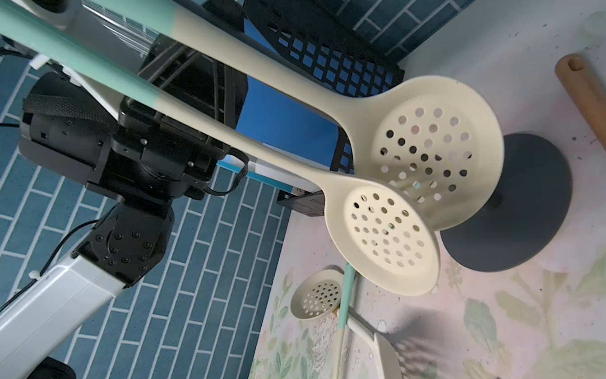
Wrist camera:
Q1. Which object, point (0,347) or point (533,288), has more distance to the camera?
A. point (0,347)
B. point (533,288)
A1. A

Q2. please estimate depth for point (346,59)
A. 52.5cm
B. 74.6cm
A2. A

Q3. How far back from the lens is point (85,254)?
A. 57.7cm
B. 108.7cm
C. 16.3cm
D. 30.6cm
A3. D

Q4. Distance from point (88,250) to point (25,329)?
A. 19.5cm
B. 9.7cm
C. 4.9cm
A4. B

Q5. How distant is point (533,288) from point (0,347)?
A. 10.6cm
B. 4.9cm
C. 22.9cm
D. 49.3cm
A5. D

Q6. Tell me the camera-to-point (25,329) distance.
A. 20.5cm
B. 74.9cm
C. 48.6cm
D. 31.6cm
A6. D

